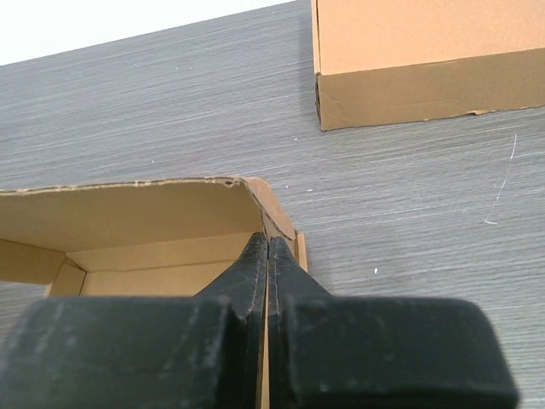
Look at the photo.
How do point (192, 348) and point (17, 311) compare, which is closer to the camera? point (192, 348)
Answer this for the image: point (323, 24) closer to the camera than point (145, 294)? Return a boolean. false
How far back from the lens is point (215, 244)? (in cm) 25
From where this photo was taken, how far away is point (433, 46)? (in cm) 28
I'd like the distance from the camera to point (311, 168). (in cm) 31
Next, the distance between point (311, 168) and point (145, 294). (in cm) 18
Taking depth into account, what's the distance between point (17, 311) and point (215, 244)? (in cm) 20
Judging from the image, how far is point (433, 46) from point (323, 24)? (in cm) 11
